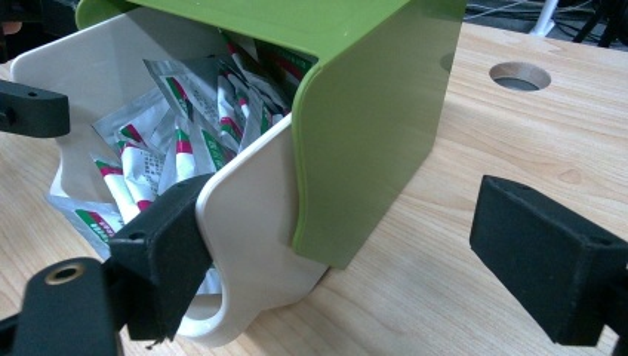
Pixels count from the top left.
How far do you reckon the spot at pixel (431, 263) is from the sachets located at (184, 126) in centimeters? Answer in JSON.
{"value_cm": 15.7}
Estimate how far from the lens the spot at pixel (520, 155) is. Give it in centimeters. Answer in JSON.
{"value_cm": 23.0}
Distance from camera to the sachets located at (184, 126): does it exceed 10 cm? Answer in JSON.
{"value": true}
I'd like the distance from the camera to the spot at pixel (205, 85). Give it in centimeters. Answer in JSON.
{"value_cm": 18.8}
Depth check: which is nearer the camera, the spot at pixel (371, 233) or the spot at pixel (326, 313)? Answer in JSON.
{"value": "spot at pixel (326, 313)"}
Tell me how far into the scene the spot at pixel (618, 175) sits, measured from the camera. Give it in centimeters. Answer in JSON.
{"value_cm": 20.9}
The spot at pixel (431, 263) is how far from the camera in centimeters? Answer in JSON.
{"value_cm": 18.2}
